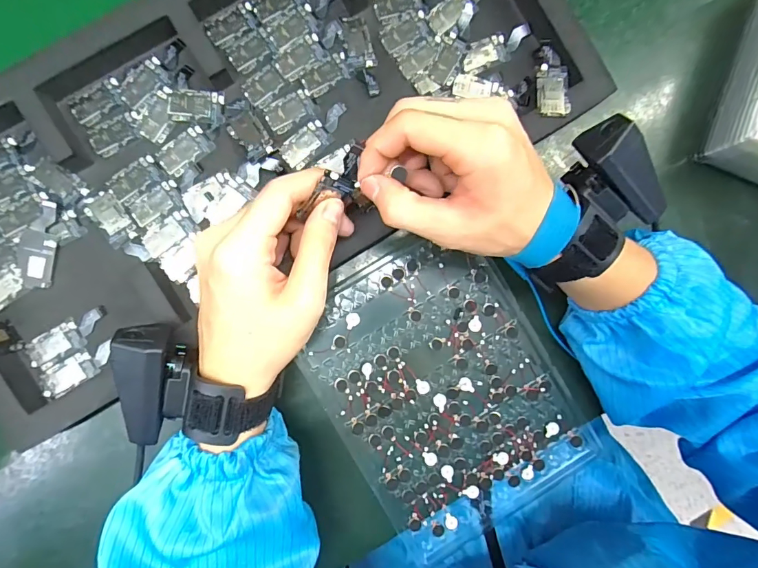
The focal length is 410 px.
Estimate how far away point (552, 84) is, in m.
0.298
